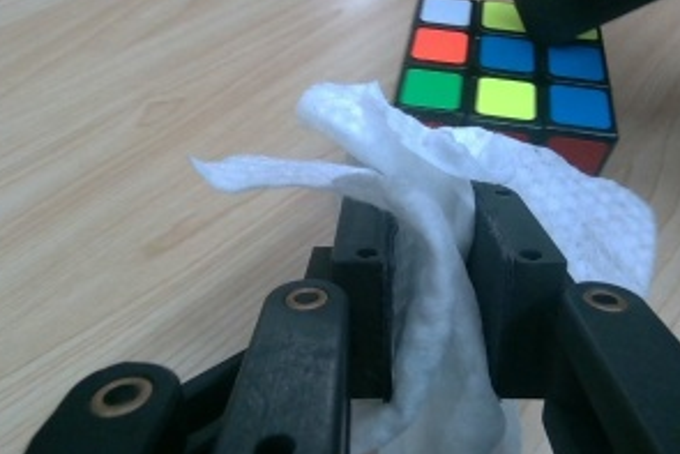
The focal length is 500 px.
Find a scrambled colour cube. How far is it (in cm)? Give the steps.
Pixel: (508, 77)
Opposite edges: (407, 47), (611, 105)
Apparent span = √((611 − 407)² + (105 − 47)²) = 212 px
Physical span ≈ 5.5 cm
Distance = focal length × physical span ÷ apparent span = 500 × 5.5 ÷ 212 = 13.0 cm
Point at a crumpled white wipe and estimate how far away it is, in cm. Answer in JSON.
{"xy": [399, 146], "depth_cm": 9.1}
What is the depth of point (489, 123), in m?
0.123
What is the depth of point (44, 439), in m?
0.049
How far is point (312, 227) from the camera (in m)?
0.171
